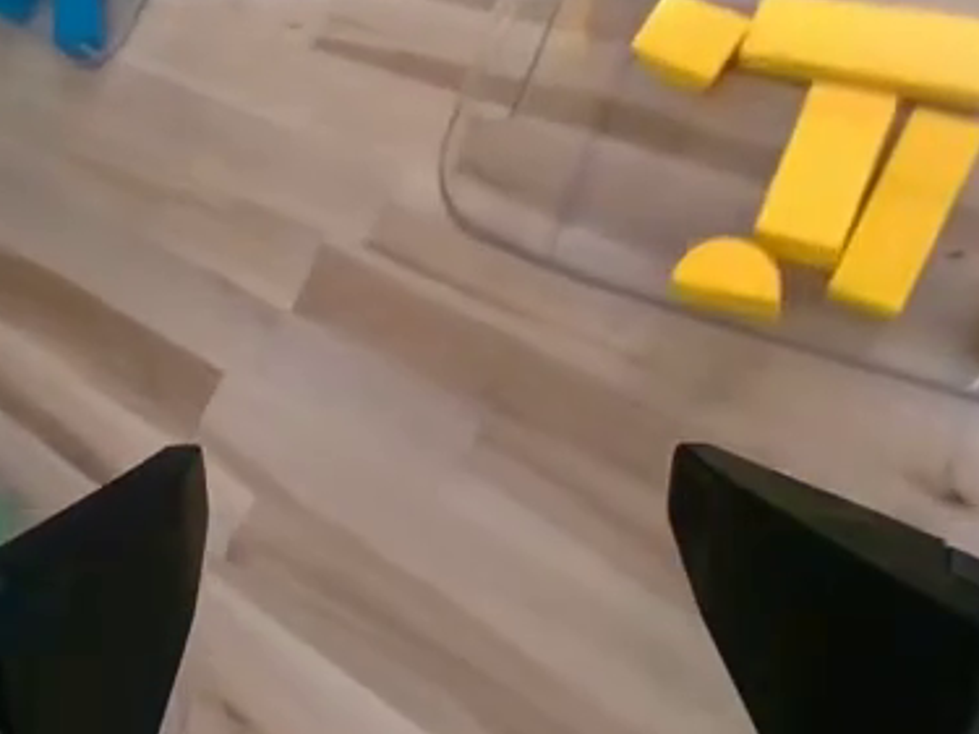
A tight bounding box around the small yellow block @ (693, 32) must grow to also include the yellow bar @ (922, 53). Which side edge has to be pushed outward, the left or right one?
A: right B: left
A
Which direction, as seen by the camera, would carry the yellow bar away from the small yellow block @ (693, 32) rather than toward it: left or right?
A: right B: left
A
